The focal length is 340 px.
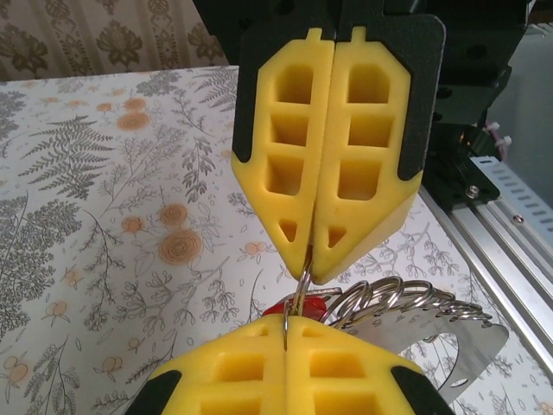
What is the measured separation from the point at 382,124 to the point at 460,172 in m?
0.34

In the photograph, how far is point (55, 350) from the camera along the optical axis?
244mm

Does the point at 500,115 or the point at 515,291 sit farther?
the point at 500,115

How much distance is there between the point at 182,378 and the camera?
6.1 cm

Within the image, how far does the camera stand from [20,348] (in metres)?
0.24

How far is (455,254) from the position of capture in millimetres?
316

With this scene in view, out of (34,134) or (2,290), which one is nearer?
(2,290)

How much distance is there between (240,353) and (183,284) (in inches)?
8.96

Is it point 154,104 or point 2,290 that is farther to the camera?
point 154,104

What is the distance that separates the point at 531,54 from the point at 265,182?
756 mm

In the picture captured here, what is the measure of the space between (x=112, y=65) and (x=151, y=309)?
18.29 inches

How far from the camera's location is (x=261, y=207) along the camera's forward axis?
91mm

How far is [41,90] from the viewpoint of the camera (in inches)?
18.65

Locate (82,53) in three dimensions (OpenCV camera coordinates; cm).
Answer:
(-31.4, -24.7, 53.1)

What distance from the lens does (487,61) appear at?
110 millimetres

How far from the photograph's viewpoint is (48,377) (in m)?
0.23

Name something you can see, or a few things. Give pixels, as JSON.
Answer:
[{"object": "keyring", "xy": [299, 285]}]

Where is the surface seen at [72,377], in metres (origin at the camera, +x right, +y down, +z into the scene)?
(-0.145, 0.118, 0.233)
